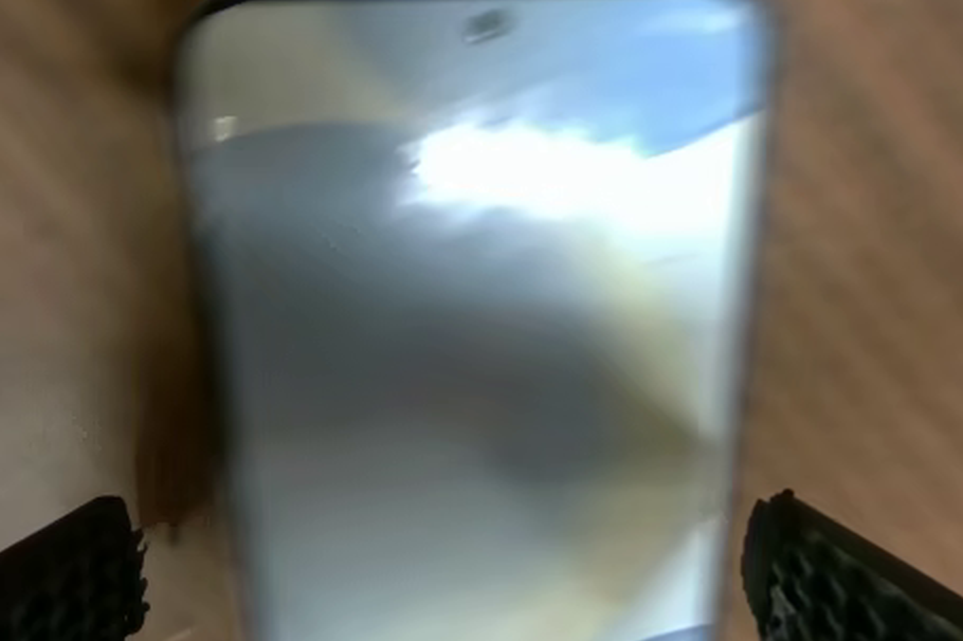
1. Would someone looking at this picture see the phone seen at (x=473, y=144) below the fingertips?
No
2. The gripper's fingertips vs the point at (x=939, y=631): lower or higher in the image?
Higher
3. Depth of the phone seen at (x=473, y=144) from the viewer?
~94 millimeters
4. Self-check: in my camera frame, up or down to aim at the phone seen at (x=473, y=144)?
Up
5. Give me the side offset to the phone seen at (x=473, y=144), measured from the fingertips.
Right by 7 millimeters
